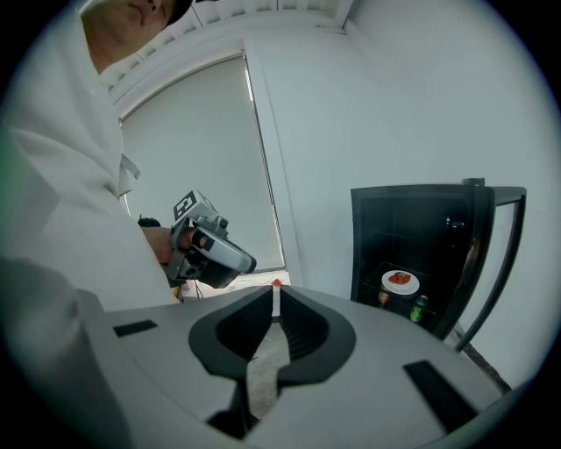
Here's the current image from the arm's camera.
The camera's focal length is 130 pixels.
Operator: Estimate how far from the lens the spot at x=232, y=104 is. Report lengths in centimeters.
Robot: 83.7 cm
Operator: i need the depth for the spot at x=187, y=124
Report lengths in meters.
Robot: 0.877 m
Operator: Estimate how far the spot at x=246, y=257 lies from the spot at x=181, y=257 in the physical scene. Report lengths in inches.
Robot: 5.0 in
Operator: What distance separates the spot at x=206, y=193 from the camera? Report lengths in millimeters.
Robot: 1001 mm
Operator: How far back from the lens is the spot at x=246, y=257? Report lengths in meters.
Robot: 0.173 m
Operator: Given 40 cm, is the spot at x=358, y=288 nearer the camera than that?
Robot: No
